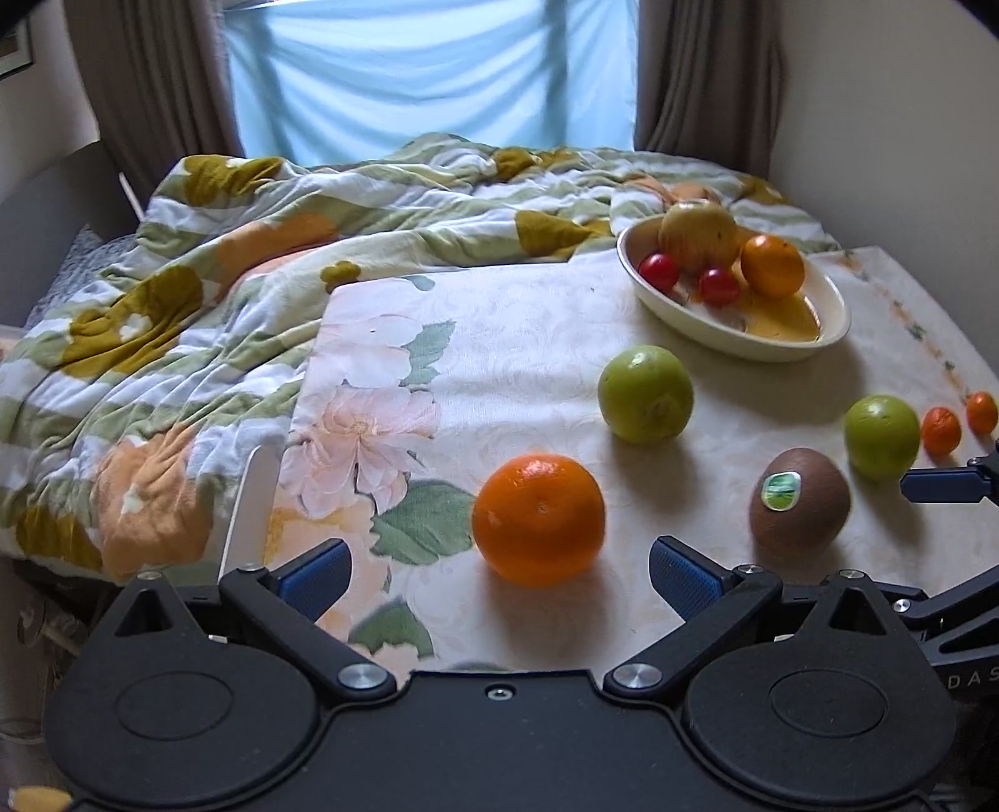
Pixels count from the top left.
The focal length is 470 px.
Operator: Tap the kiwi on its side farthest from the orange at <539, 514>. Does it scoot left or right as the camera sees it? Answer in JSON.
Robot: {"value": "left"}
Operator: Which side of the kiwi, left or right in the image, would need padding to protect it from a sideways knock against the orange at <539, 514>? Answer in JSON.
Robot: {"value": "left"}
